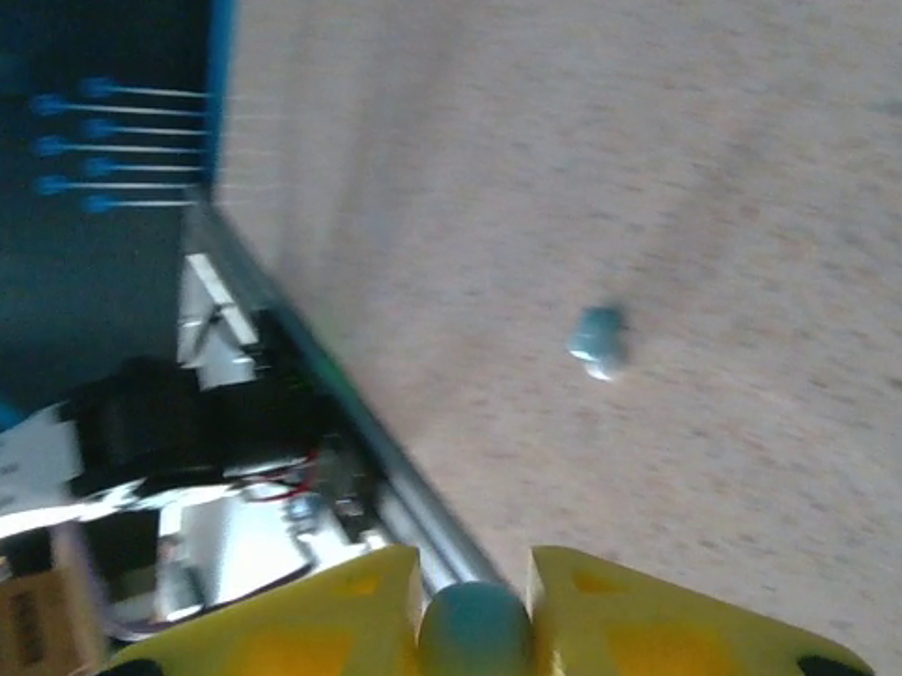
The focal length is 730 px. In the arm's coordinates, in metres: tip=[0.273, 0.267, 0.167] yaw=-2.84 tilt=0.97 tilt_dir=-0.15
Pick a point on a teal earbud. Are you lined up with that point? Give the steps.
Teal earbud: pixel (475, 658)
Where the gripper would land if it went straight down: (474, 581)
Offset right in the picture: about 0.008 m
Offset up in the picture: about -0.005 m
Picture right, in the arm's axes = (cos(yaw), sin(yaw)) = (cos(-2.84), sin(-2.84)) = (-0.955, -0.297)
Picture up, in the arm's axes = (-sin(yaw), cos(yaw)) = (0.297, -0.955)
Move = offset right * picture right + offset up * picture up = 0.008 * (-0.955, -0.297) + (-0.005) * (0.297, -0.955) = (-0.009, 0.002) m
New position = tip + move = (0.273, 0.267) + (-0.009, 0.002) = (0.264, 0.269) m
Length of the move = sqrt((-0.009)^2 + 0.002^2) = 0.009 m
Lined up (within 0.02 m)? 0.009 < 0.02, so yes
